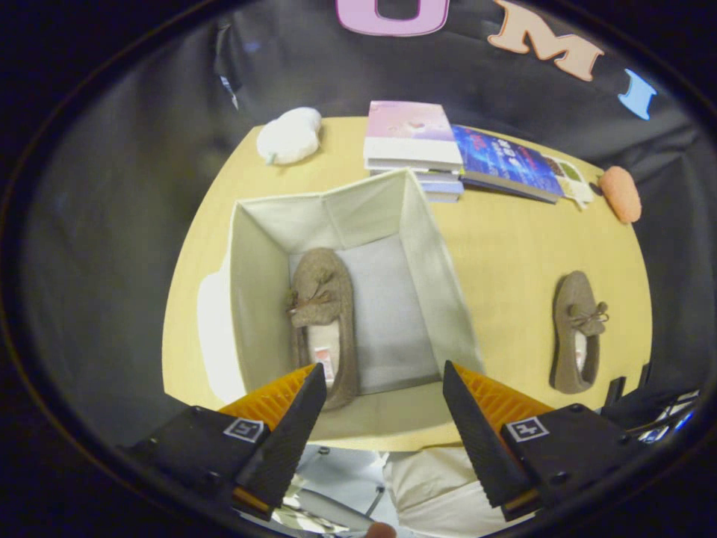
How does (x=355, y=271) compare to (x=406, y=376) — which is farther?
(x=355, y=271)

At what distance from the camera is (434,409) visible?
19.9 centimetres

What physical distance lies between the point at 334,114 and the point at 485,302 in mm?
765

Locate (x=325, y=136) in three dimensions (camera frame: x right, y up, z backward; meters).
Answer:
(-0.094, 0.375, -0.522)

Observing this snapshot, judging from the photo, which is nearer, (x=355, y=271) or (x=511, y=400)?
(x=511, y=400)

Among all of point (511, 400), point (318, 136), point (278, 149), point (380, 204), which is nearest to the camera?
point (511, 400)

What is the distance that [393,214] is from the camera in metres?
0.309

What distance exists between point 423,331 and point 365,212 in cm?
19.4

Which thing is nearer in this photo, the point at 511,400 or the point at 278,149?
the point at 511,400

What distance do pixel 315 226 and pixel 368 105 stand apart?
23.98 inches

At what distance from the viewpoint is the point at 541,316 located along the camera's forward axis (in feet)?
1.013

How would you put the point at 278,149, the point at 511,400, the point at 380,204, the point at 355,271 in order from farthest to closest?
1. the point at 278,149
2. the point at 355,271
3. the point at 380,204
4. the point at 511,400

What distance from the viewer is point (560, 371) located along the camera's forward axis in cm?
24.4

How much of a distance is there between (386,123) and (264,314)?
42.6 centimetres

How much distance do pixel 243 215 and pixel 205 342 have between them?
25.2 centimetres

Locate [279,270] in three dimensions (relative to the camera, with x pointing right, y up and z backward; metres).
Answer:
(-0.110, -0.001, -0.328)

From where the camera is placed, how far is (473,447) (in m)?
0.066

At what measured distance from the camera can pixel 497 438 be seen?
5.4 cm

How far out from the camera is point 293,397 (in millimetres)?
101

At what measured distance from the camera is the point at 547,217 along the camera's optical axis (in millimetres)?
387

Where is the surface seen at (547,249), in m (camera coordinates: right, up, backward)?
(0.349, 0.046, -0.357)

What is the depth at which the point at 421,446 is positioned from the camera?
24.9 cm
